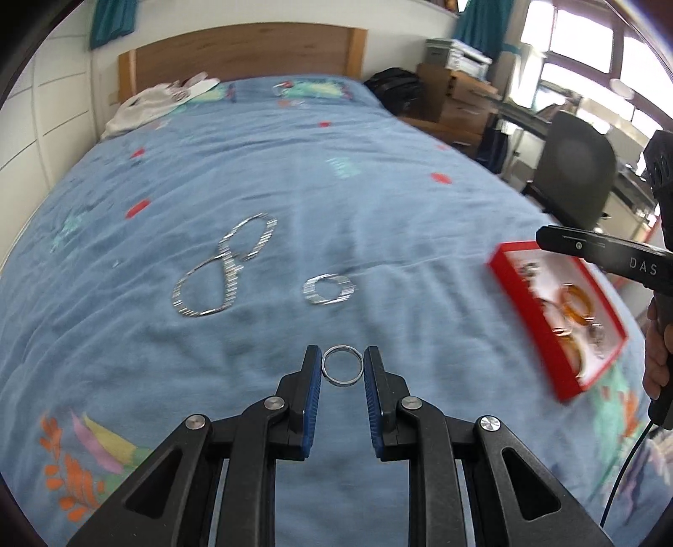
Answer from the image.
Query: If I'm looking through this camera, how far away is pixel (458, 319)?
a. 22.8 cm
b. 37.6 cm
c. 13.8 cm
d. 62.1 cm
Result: a. 22.8 cm
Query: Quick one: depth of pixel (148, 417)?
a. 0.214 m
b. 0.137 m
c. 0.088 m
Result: b. 0.137 m
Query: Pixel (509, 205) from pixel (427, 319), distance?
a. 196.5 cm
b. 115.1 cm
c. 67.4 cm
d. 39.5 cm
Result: d. 39.5 cm
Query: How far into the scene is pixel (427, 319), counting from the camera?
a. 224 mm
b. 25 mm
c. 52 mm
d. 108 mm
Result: a. 224 mm
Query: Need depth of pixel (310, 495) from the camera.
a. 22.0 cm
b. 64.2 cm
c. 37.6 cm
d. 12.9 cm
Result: d. 12.9 cm
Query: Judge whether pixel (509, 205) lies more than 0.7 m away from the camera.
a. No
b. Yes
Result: a. No
